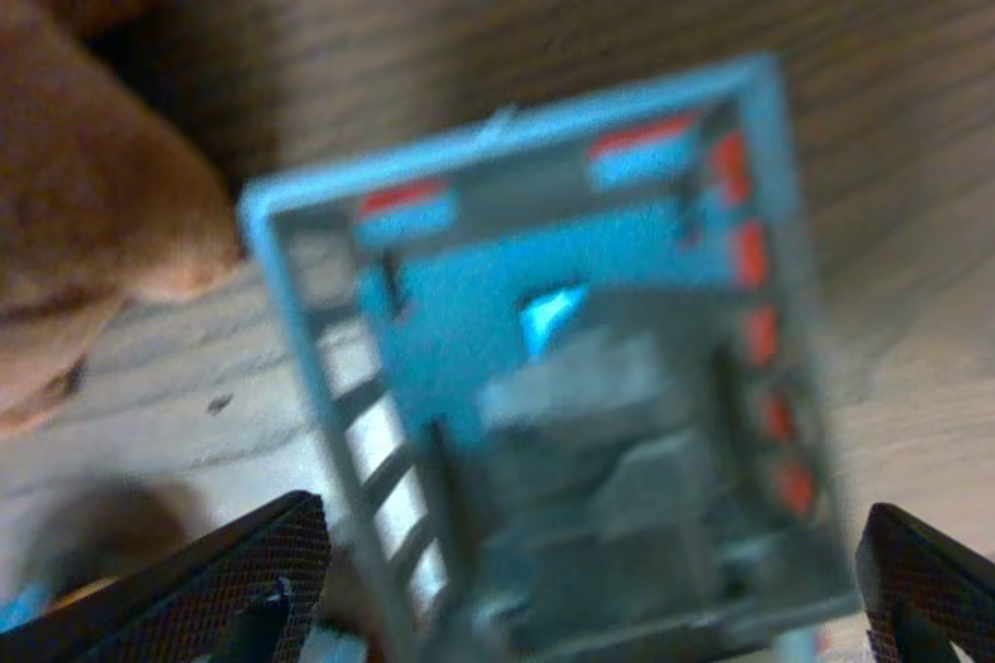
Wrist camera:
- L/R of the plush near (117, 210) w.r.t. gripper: left
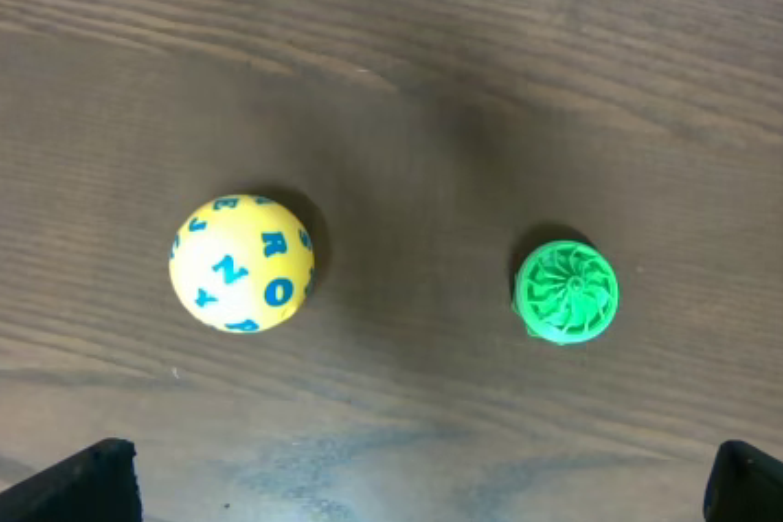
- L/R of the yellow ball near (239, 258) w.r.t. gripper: left
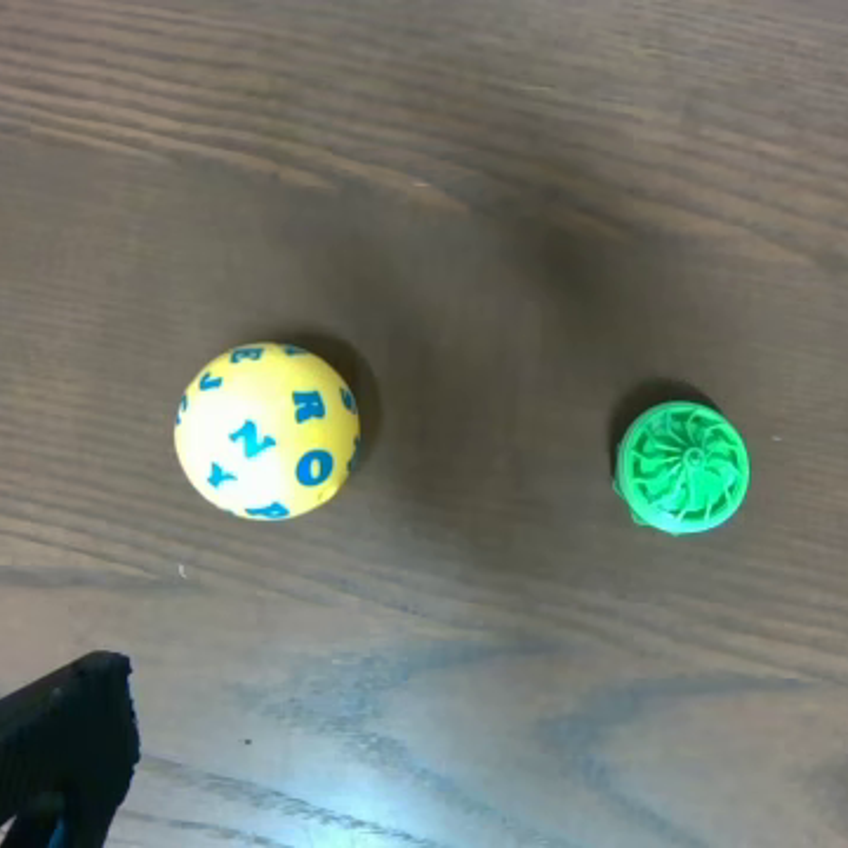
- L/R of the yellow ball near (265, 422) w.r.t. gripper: left
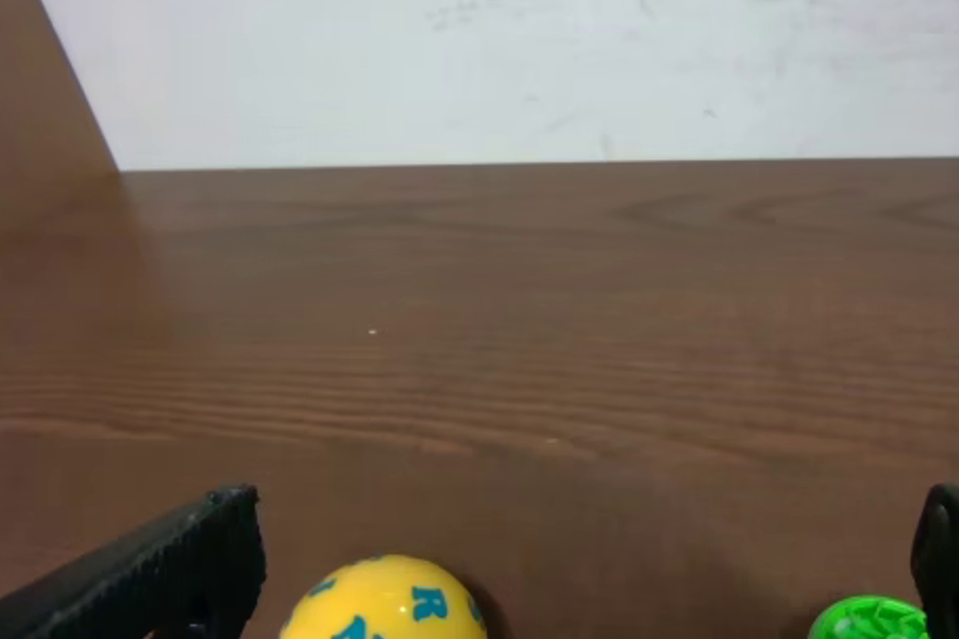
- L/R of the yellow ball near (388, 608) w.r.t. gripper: left
